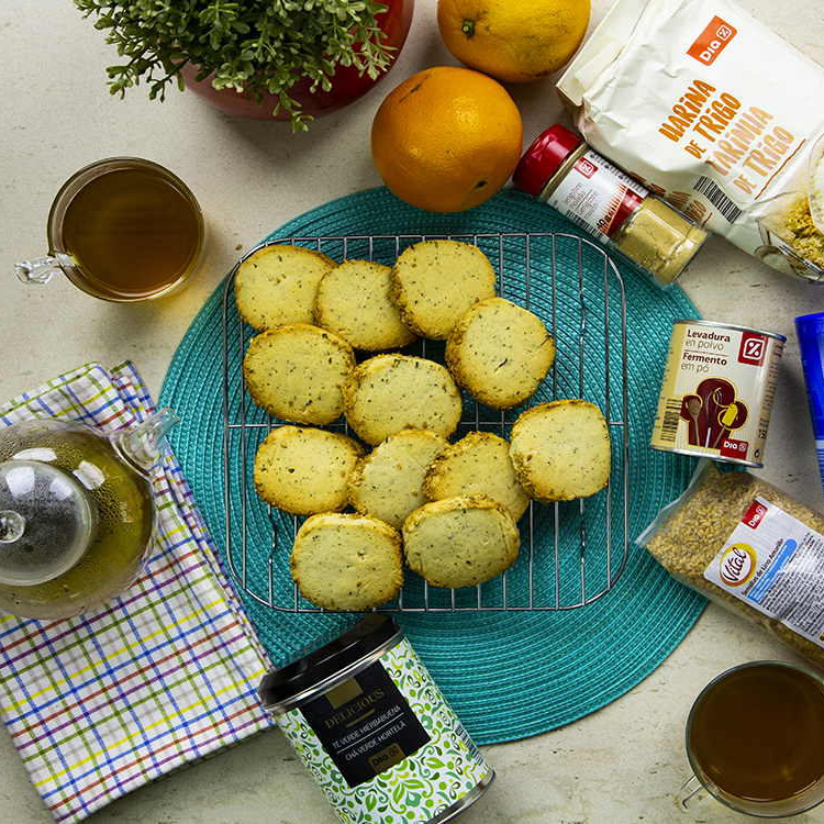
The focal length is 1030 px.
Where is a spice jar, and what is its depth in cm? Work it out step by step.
Pixel: (609, 206)
Endpoints: (530, 147), (688, 262)
Size in the image = √((688 − 530)² + (262 − 147)²) = 195 px
Real size ≈ 12.3 cm
Depth = focal length × real size / size in the image = 1030 × 12.3 / 195 = 65.0 cm
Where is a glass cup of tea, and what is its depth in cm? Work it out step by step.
Pixel: (122, 232)
Endpoints: (14, 264), (202, 215)
Size in the image = √((202 − 14)² + (264 − 215)²) = 194 px
Real size ≈ 12.3 cm
Depth = focal length × real size / size in the image = 1030 × 12.3 / 194 = 65.3 cm
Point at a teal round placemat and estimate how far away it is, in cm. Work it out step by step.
Pixel: (477, 644)
Endpoints: (271, 236), (627, 687)
Size in the image = √((627 − 271)² + (687 − 236)²) = 575 px
Real size ≈ 37.7 cm
Depth = focal length × real size / size in the image = 1030 × 37.7 / 575 = 67.5 cm
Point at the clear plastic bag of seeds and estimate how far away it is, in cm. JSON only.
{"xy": [798, 576], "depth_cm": 61.7}
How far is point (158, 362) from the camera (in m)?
0.686
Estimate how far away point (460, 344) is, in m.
0.631
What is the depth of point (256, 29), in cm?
52.8
